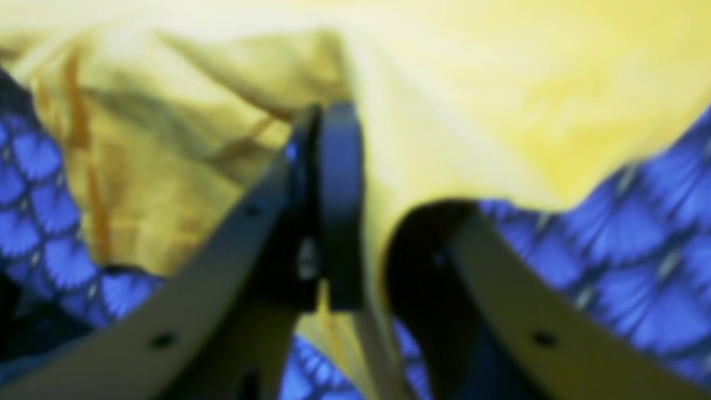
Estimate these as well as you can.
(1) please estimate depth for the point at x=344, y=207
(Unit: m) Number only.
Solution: 0.091
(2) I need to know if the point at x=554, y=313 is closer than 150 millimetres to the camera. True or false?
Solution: true
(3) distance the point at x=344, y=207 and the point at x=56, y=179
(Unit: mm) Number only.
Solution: 206
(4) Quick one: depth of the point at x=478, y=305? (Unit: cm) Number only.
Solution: 6.5
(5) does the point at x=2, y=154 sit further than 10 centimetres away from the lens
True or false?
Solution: true
